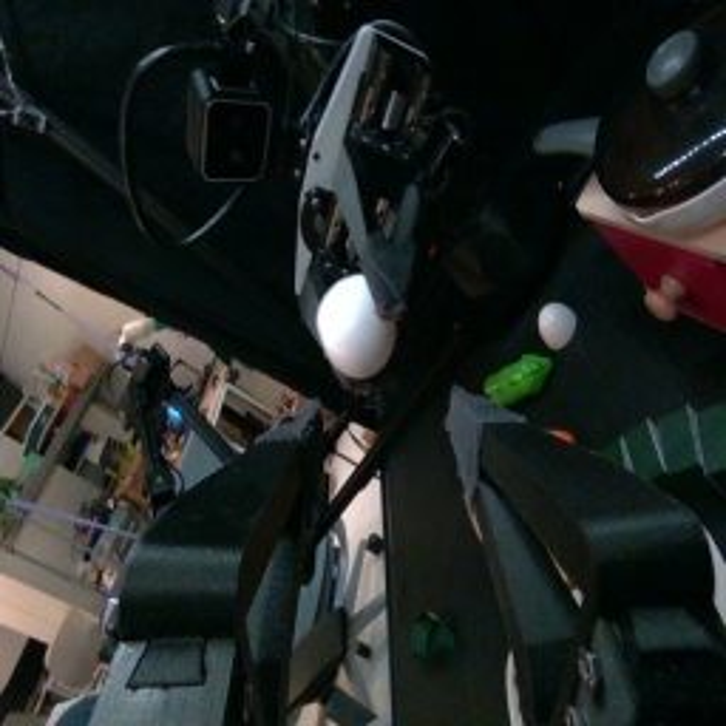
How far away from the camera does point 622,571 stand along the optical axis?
7.0 cm

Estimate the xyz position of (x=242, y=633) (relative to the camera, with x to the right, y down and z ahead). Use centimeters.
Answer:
(-1.9, 3.3, 7.1)

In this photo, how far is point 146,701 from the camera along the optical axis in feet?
0.212

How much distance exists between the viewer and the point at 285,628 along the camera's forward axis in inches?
4.09

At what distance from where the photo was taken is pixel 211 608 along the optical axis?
70mm

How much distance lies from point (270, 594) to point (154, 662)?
0.040 meters

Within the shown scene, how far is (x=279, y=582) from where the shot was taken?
0.109 m

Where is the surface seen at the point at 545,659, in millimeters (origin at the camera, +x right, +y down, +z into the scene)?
(41, 50, 99)

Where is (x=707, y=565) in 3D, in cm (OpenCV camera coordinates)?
(5.5, 2.4, 7.1)

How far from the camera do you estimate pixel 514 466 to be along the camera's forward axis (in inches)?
3.82

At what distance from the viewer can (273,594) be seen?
0.352 feet

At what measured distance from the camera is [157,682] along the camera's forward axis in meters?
0.066

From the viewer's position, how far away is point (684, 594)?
7.1 cm

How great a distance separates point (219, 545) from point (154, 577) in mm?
10

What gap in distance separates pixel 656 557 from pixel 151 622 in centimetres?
8.1
